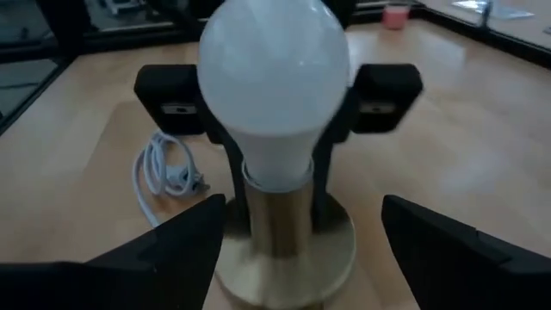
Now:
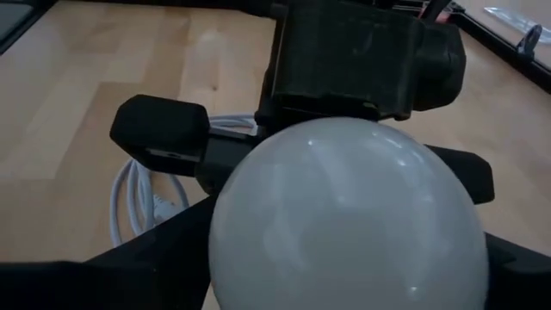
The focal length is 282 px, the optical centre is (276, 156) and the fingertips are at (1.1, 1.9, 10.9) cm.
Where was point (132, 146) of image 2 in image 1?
[150, 102]
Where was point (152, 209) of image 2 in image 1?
[165, 174]
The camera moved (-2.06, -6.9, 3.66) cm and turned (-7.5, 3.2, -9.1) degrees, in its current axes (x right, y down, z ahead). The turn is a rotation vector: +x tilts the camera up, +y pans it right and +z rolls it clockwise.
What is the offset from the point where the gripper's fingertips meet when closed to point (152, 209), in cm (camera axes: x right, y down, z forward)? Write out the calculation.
In image 1: (165, 174)
Lens distortion: small
With the camera's turn undone = (165, 174) rotated by (7.5, -3.2, 9.1) degrees = (147, 118)
Disparity in y = 118 - 209 = -91 px
Pixels from centre = 118 - 156 = -38 px
Depth = (focal length * move down - pixels from centre * move ahead) / disparity = (282 * (-6.9) - (-38) * 3.66) / (-91) = (-1945.8 - (-139.08)) / (-91) = -1806.72 / (-91) = 19.9 cm
Right of the camera = (x - centre x) * depth / focal length = (152 - 276) * 19.9 / 282 = -8.8 cm
Down from the camera = (y - centre y) * depth / focal length = (209 - 156) * 19.9 / 282 = 3.7 cm
From the fingertips = (right, down, depth) - fingertips = (-8.8, 3.7, 19.9) - (1.1, 1.9, 10.9) = (-9.9, 1.8, 9.0) cm
Between the fingers? no
